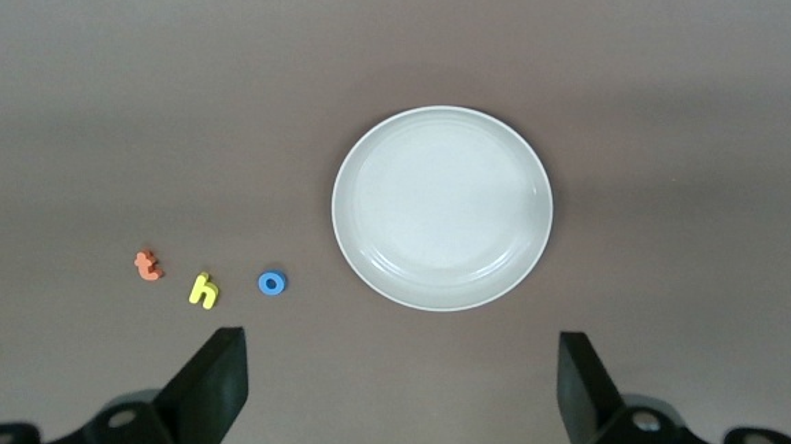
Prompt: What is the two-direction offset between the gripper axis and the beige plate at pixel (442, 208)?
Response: 0.6 in right; 1.3 in down

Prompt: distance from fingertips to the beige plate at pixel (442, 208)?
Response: 13.1 in

